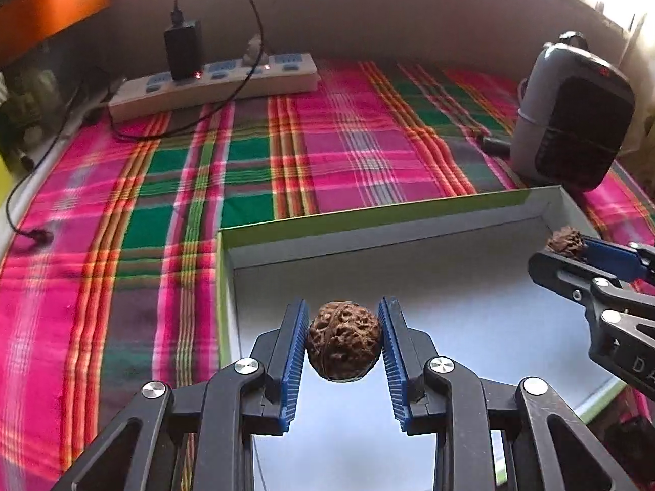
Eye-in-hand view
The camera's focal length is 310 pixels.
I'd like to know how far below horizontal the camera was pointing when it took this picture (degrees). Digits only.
52
